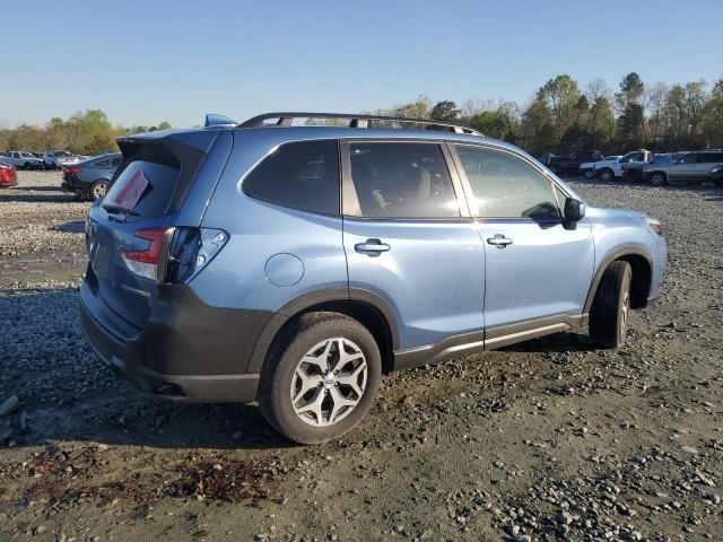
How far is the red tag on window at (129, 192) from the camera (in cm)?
361.9
